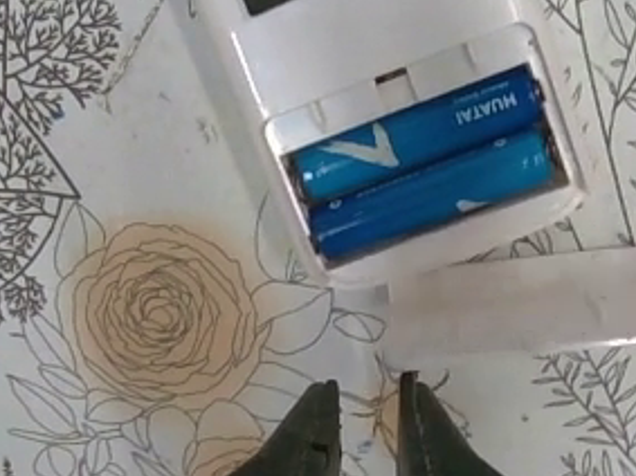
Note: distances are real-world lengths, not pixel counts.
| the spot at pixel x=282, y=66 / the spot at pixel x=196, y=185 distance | 4 cm |
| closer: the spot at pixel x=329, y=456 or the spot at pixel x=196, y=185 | the spot at pixel x=329, y=456 |
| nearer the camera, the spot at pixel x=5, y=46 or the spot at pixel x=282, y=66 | the spot at pixel x=282, y=66 |
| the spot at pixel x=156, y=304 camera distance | 18 cm |
